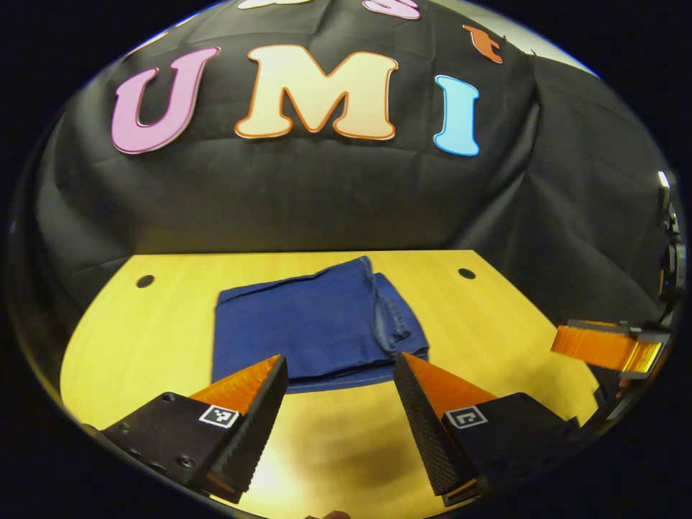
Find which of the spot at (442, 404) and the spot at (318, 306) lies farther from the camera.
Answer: The spot at (318, 306)
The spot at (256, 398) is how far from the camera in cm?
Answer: Roughly 8.3 cm
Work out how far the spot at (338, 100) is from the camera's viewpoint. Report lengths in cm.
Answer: Roughly 38.1 cm
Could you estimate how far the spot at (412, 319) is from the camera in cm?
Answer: Roughly 36.3 cm
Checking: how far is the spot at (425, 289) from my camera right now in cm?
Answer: Roughly 51.1 cm
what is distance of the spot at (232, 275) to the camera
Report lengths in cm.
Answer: Roughly 49.2 cm
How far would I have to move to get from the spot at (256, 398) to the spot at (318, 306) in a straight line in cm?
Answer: Roughly 33.7 cm
